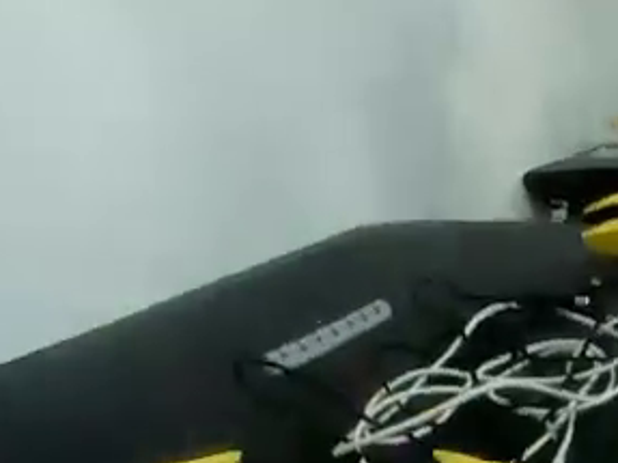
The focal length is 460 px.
nearer of point 119,119 and point 520,24 - Point 119,119
viewer distance to point 380,119 - 0.866 metres
closest to lens, point 446,203 or point 412,397 - Point 412,397
dist point 119,119 to point 380,119 - 0.499 metres
point 151,1 depth estimate - 0.579 metres
point 377,257 depth from viewpoint - 0.601 metres
measured distance point 412,397 to point 377,257 - 0.363 metres
